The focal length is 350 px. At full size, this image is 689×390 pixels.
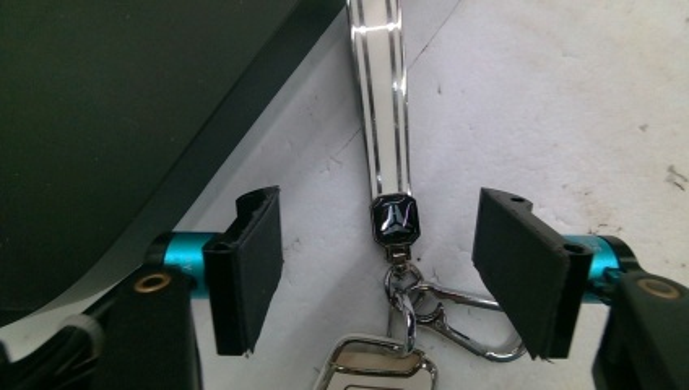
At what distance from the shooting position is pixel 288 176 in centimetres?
12.9

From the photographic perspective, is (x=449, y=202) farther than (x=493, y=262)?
Yes

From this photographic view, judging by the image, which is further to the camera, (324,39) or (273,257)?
(324,39)

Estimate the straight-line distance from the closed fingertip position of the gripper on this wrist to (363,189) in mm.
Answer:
18

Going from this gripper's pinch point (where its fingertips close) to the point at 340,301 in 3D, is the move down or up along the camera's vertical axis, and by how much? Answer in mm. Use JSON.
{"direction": "down", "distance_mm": 32}

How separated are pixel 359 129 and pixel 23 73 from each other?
0.431 feet

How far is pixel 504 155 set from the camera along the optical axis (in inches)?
4.95

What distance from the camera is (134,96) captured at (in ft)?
0.434

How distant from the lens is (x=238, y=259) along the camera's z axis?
7.0 centimetres

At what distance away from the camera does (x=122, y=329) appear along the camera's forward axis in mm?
55

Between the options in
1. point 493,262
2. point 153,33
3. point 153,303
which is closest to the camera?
point 153,303

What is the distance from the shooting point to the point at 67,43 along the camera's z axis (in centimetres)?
13.5

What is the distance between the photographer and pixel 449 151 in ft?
0.417

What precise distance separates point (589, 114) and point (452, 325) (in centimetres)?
9.0

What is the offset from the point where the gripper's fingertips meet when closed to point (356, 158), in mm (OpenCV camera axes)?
(-6, -20, 16)

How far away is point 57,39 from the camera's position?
0.442 feet

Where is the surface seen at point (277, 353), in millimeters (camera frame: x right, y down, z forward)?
(-24, 57, 126)

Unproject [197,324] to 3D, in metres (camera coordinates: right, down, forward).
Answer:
(-0.047, 0.043, 0.114)

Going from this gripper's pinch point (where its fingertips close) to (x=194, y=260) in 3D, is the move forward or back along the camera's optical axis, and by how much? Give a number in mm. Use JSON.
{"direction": "back", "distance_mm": 37}

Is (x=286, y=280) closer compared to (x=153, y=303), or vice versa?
(x=153, y=303)

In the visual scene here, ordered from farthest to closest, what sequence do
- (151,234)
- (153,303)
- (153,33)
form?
(153,33), (151,234), (153,303)

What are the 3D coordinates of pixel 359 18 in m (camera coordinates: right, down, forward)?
(0.005, -0.056, 0.111)

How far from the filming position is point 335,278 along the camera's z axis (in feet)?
0.415

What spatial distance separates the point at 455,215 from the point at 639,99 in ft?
0.254

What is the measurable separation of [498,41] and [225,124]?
0.333 ft

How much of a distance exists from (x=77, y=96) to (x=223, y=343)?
0.119 metres

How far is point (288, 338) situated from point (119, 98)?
0.110 metres
